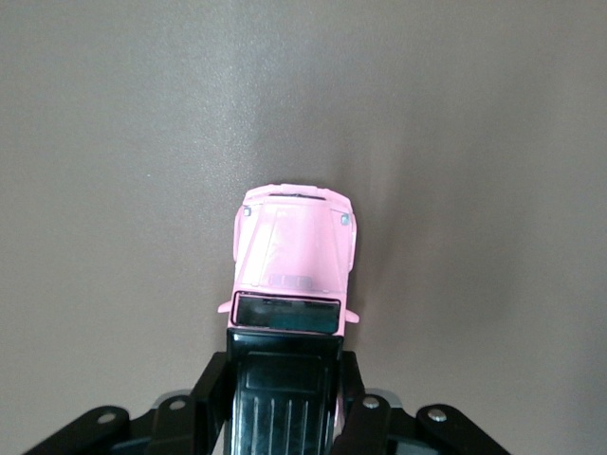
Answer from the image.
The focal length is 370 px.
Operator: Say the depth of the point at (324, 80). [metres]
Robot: 0.160 metres
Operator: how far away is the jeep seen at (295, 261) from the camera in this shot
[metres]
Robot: 0.139 metres
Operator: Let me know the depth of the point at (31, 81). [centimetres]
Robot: 16.2 centimetres
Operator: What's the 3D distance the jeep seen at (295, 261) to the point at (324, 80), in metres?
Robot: 0.081 metres
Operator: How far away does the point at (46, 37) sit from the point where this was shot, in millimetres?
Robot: 158 millimetres
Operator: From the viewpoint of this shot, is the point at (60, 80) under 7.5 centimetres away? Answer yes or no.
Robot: No
